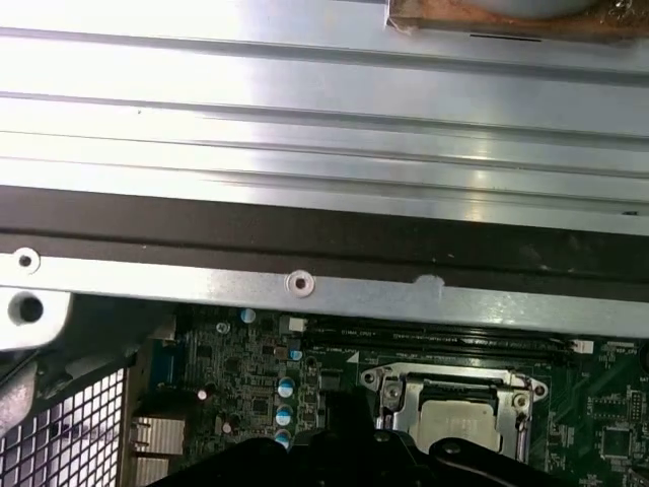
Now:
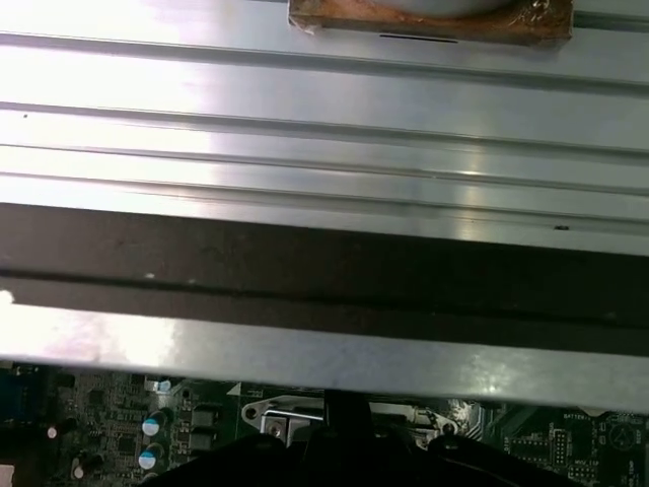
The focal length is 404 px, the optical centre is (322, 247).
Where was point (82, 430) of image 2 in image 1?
[221, 394]
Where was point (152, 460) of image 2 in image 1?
[287, 418]
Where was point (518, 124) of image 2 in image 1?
[595, 118]
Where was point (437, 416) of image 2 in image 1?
[531, 379]
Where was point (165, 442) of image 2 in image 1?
[294, 403]
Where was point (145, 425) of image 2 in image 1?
[280, 388]
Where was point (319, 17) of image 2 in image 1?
[417, 19]
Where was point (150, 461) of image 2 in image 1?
[286, 418]
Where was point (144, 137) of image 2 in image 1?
[252, 131]
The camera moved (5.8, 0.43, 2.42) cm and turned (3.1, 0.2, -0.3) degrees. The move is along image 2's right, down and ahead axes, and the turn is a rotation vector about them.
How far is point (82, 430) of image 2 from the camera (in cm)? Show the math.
Same point in image 1: (221, 394)
Lens distortion: small
Corrected for the turn = (221, 394) rotated by (-3.1, -0.2, 0.3) degrees = (216, 419)
Parallax in x = 216 - 82 = 134 px
Pixels from centre = 216 - 322 = -106 px
Depth = (focal length * move right - pixels from centre * move ahead) / parallax = (404 * 5.8 - (-106) * 2.42) / 134 = (2343.2 - (-256.52)) / 134 = 2599.72 / 134 = 19.4 cm
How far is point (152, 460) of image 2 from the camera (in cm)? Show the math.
Same point in image 1: (287, 418)
Lens distortion: small
Corrected for the turn = (287, 418) rotated by (-3.1, -0.2, 0.3) degrees = (284, 444)
Parallax in x = 284 - 152 = 132 px
Pixels from centre = 284 - 322 = -38 px
Depth = (focal length * move right - pixels from centre * move ahead) / parallax = (404 * 5.8 - (-38) * 2.42) / 132 = (2343.2 - (-91.96)) / 132 = 2435.16 / 132 = 18.4 cm
